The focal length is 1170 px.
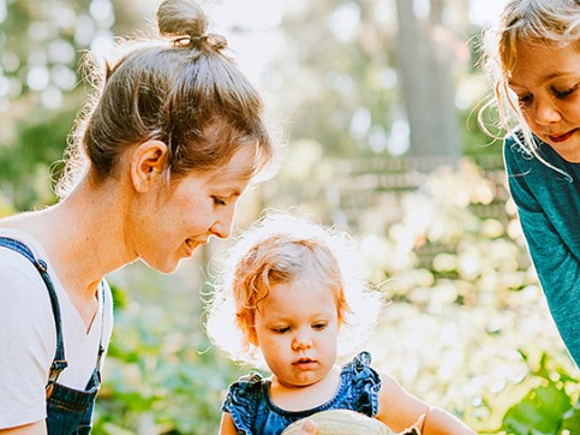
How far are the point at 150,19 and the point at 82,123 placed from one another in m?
0.24

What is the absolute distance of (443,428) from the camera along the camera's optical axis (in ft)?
7.05

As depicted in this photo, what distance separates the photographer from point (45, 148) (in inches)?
507

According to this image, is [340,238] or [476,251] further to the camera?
[476,251]

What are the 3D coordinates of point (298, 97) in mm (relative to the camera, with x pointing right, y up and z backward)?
(136, 2108, -20821)

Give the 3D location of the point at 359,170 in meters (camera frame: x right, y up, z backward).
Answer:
(0.49, 0.34, -8.42)

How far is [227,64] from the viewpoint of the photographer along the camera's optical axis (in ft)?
6.10

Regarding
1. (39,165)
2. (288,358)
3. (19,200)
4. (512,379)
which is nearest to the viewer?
(288,358)

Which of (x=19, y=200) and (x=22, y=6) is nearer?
(x=19, y=200)

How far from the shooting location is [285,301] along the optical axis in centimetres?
217

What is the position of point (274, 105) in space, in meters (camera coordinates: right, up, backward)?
(-0.03, 0.19, -2.01)

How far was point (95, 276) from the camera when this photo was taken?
182 cm

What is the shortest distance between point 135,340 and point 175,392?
417mm

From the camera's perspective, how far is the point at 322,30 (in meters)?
19.2

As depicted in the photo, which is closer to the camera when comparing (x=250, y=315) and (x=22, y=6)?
(x=250, y=315)

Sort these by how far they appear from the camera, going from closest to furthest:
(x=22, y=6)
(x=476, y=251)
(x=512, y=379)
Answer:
1. (x=512, y=379)
2. (x=476, y=251)
3. (x=22, y=6)

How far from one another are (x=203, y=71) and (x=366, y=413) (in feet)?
2.40

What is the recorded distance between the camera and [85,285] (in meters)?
1.81

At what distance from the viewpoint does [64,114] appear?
14.0 metres

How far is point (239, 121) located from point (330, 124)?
21.2 meters

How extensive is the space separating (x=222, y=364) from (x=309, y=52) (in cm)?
1512

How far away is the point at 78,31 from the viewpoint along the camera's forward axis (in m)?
16.2

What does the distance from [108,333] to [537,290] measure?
2149 mm
